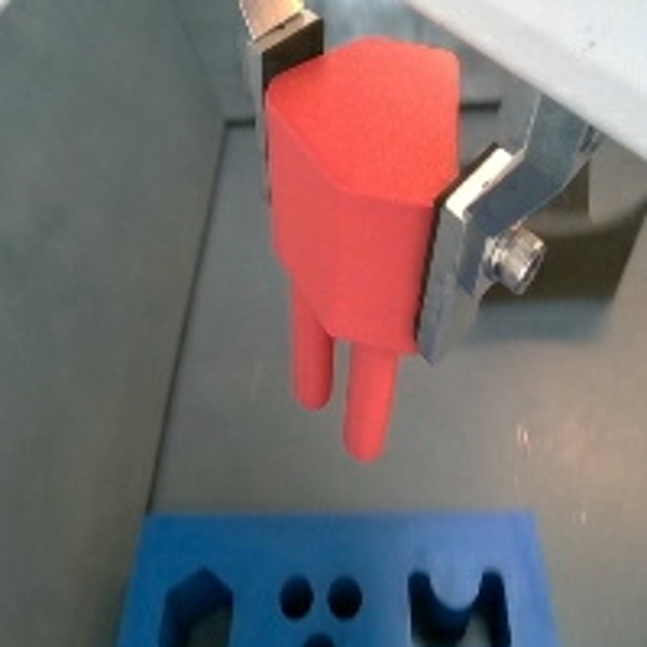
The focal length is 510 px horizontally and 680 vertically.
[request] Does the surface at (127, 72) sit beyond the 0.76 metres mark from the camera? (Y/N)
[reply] N
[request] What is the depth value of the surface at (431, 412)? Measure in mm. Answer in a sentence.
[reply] From the lens, the surface at (431, 412) is about 382 millimetres away.
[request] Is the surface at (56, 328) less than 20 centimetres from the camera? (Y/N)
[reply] N
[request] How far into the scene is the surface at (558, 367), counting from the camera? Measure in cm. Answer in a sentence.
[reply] The surface at (558, 367) appears at a camera distance of 39.4 centimetres.
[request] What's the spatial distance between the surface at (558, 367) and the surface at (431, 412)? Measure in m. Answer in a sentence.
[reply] A straight line from the surface at (558, 367) to the surface at (431, 412) would be 0.105 metres long.
